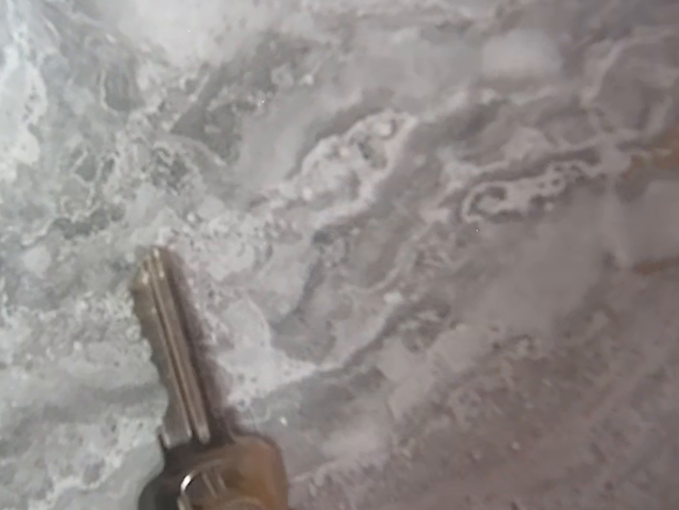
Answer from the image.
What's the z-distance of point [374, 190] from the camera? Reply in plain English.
From where the picture was taken, point [374, 190] is about 96 mm away.

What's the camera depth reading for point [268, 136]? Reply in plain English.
From the viewpoint of this photo, point [268, 136] is 91 mm away.

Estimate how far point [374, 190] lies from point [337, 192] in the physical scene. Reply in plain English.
In the real scene, point [337, 192] and point [374, 190] are separated by 5 mm, point to point.

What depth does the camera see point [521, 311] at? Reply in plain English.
From the viewpoint of this photo, point [521, 311] is 106 mm away.

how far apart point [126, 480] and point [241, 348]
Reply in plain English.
A straight line from point [126, 480] to point [241, 348] would be 32 mm long.

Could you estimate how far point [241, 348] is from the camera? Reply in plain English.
The z-distance from the camera to point [241, 348] is 101 mm.

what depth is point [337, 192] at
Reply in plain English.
Point [337, 192] lies at roughly 95 mm from the camera.

